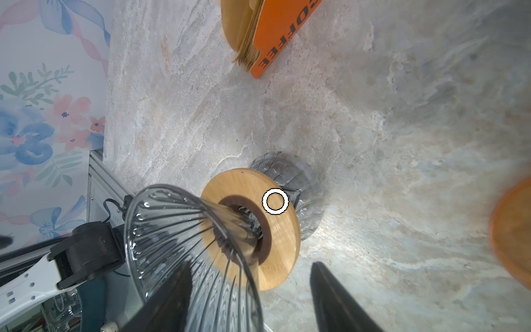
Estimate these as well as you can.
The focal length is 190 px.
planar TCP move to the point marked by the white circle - 2.0 cm right; 0.2 cm up
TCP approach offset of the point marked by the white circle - 5.2 cm
